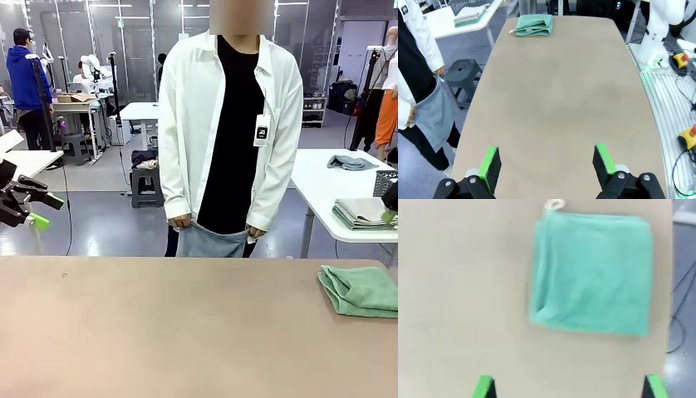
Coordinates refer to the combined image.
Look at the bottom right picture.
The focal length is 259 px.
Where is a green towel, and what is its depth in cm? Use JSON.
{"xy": [591, 274], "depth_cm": 36.0}
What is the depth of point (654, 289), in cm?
38.7
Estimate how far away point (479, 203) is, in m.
0.414
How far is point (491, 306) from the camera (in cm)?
42.3
